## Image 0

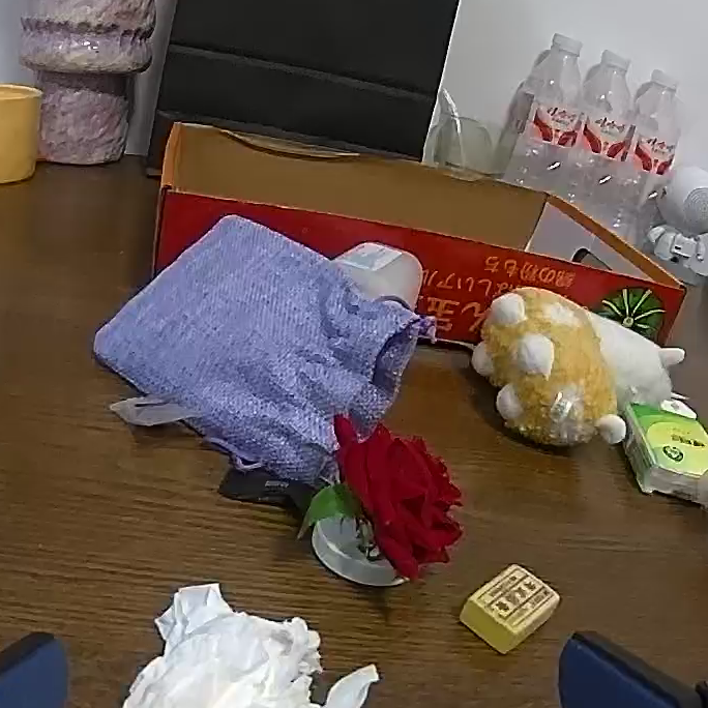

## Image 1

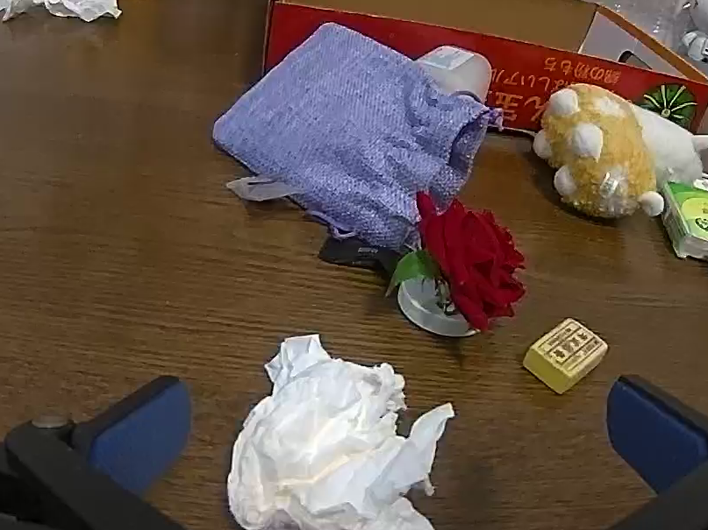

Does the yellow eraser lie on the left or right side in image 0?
right
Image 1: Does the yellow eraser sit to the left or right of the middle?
right
